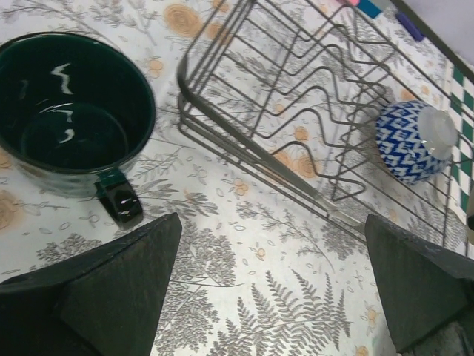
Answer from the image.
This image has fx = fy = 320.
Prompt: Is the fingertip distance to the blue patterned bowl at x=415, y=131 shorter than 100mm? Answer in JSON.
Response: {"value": false}

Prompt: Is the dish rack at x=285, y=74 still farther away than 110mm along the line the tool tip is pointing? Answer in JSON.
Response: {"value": true}

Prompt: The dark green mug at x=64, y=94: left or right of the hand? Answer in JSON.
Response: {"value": "left"}

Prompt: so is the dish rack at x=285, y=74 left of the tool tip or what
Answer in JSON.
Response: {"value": false}

